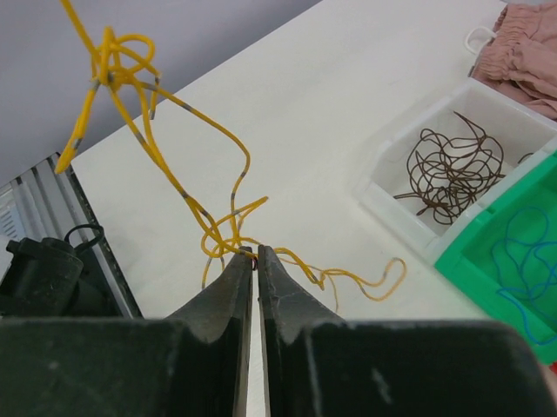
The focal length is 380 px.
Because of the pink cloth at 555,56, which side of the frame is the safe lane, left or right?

left

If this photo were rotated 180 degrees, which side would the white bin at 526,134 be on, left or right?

left

